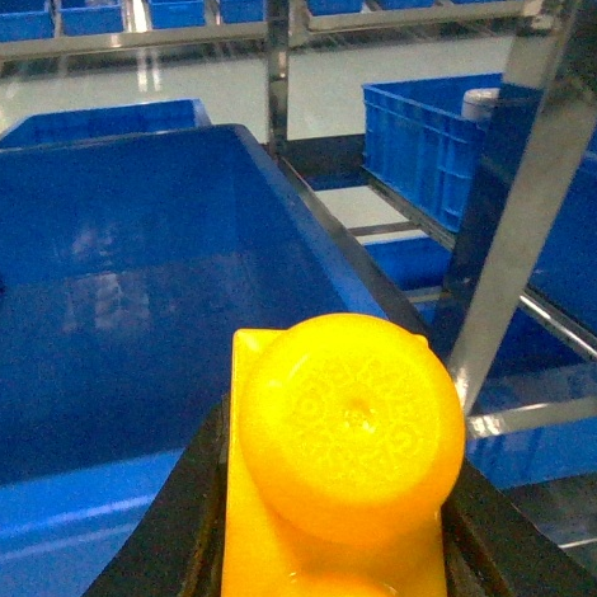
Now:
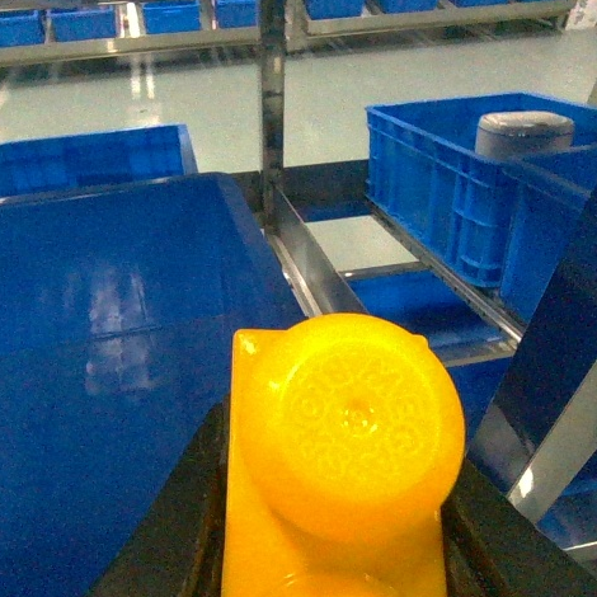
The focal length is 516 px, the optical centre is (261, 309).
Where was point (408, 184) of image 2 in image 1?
[399, 151]
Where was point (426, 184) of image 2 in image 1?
[415, 148]
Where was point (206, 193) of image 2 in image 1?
[225, 142]
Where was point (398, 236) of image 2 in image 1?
[391, 202]
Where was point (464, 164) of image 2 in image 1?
[446, 125]
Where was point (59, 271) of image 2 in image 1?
[97, 207]
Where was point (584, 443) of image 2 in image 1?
[512, 282]
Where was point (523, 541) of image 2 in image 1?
on the gripper
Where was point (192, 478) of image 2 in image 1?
on the gripper
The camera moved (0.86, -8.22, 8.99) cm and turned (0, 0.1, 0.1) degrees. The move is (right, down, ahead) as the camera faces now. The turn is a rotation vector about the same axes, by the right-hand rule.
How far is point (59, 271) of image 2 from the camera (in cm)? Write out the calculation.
Match in image 1: (97, 207)
Lens distortion: small
With the camera's turn undone = (97, 207) rotated by (0, -0.1, -0.1) degrees = (96, 207)
Shift in y = 207 - 271 = -64 px
Pixels from centre = 207 - 309 = -102 px
Depth = (focal length × move down - pixels from centre × move ahead) / shift = (516 × (-8.22) - (-102) × 8.99) / (-64) = (-4241.52 - (-916.98)) / (-64) = -3324.54 / (-64) = 51.9 cm
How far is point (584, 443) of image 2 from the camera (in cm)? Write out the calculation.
Match in image 1: (512, 282)
Lens distortion: small
With the camera's turn undone = (512, 282) rotated by (0, -0.1, -0.1) degrees = (511, 282)
Shift in y = 282 - 443 = -161 px
Pixels from centre = 282 - 309 = -27 px
Depth = (focal length × move down - pixels from centre × move ahead) / shift = (516 × (-8.22) - (-27) × 8.99) / (-161) = (-4241.52 - (-242.73)) / (-161) = -3998.79 / (-161) = 24.8 cm
